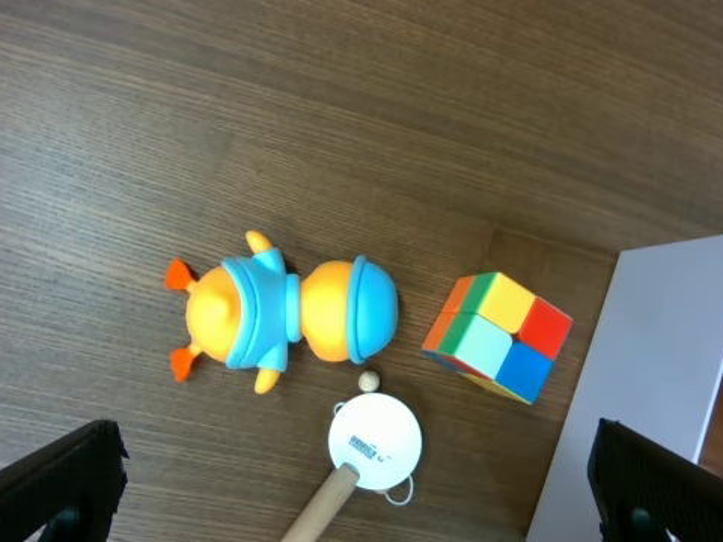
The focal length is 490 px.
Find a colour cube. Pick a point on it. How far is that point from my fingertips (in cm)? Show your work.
Where the fingertips would meet: at (354, 444), depth ≈ 9.5 cm
Colour cube: at (497, 333), depth ≈ 24.3 cm
Ahead = object depth - fingertip depth = 24.3 - 9.5 = 14.8 cm
Right of the fingertips ≈ 7.0 cm
Down from the fingertips ≈ -0.3 cm
Distance = √(ahead² + right² + down²) = √(14.8² + 7.0² + (-0.3)²) = 16.4 cm
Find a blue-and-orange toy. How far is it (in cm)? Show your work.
Position in the image: (253, 310)
Edges: (186, 316), (396, 304)
Apparent span = √((396 - 186)² + (316 - 304)²) = 210 px
Real span ≈ 9.9 cm
Distance = focal length · real span / apparent span = 490 · 9.9 / 210 = 23.1 cm
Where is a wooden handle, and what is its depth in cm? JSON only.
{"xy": [333, 494], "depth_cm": 25.5}
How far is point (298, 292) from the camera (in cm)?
24.0
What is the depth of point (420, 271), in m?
0.291
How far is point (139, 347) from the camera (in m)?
0.256
